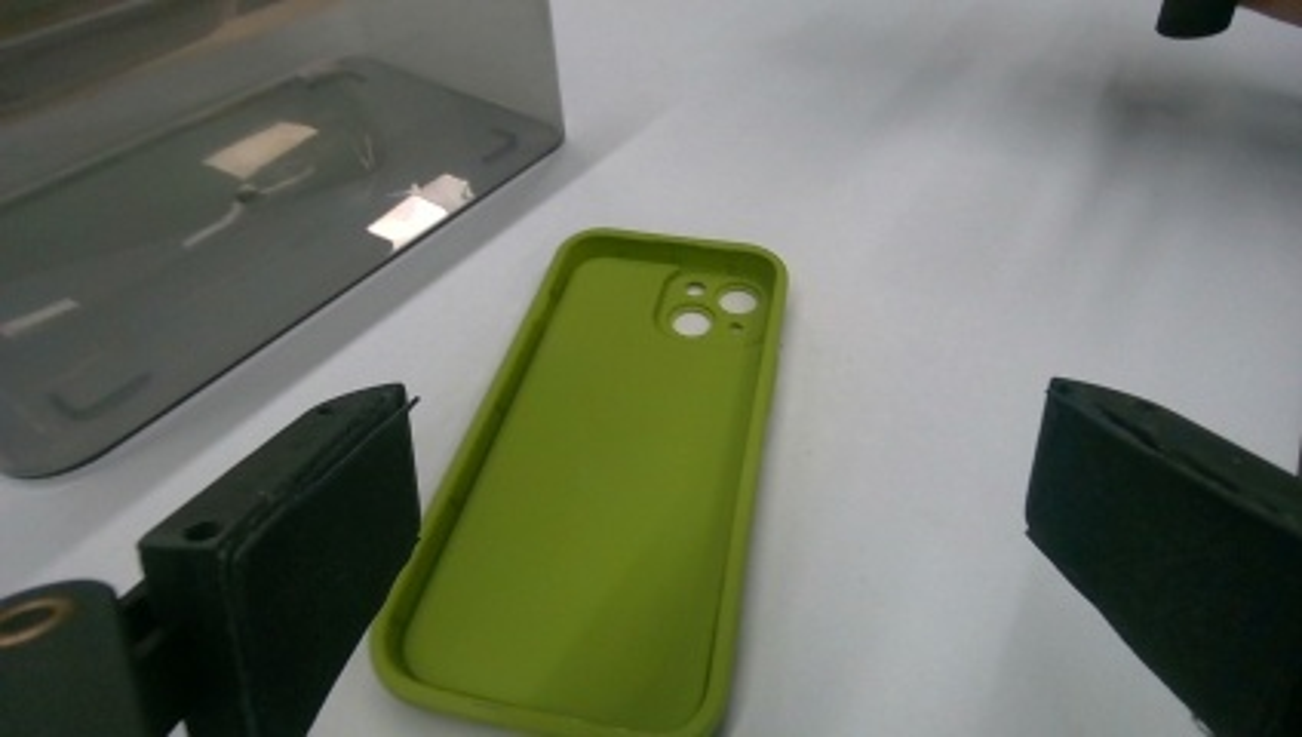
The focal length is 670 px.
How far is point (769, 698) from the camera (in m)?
0.140
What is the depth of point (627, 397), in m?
0.193
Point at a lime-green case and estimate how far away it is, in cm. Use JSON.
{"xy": [554, 631], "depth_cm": 14.9}
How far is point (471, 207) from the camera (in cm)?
26.1
